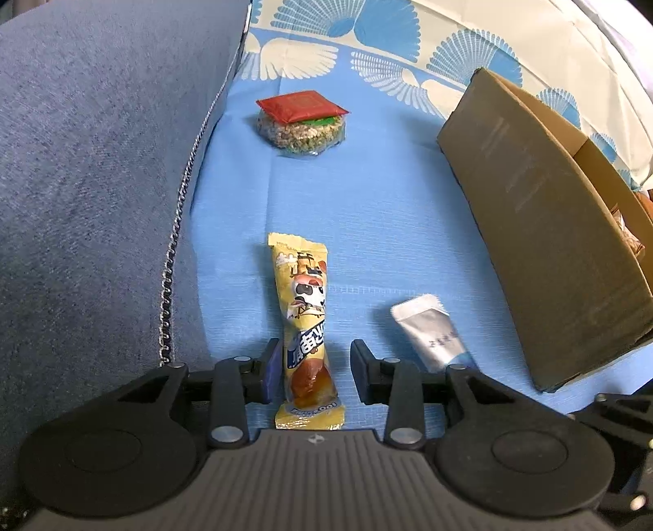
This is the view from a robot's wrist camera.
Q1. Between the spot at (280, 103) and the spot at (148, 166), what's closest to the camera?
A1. spot at (148, 166)

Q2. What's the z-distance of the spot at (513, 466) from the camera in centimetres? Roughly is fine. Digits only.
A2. 4

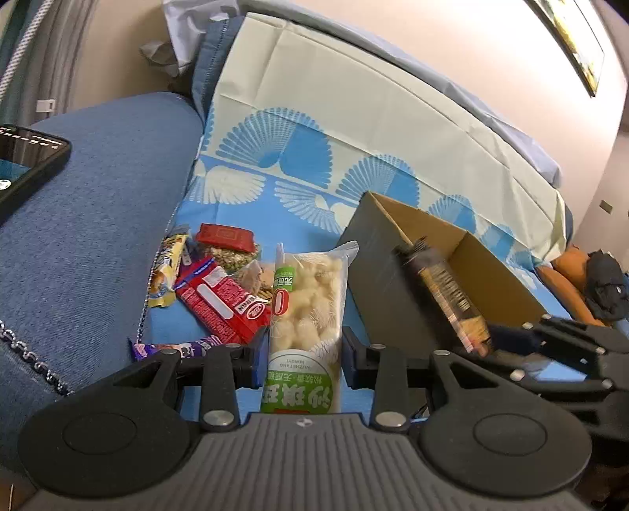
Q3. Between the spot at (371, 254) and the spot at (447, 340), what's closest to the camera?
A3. spot at (447, 340)

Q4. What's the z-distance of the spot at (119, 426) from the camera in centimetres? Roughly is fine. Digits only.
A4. 5

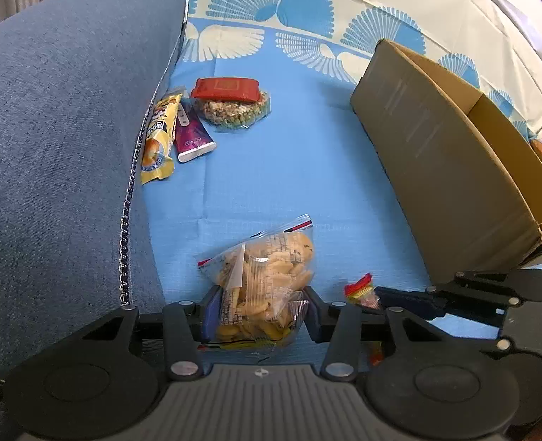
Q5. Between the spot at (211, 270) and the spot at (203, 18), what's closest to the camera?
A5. spot at (211, 270)

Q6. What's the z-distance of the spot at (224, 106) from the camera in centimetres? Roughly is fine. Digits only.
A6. 28

